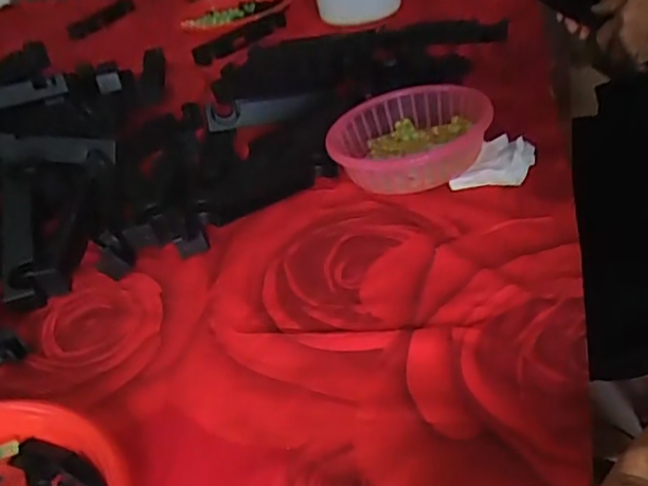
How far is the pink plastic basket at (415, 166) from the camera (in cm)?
65.4
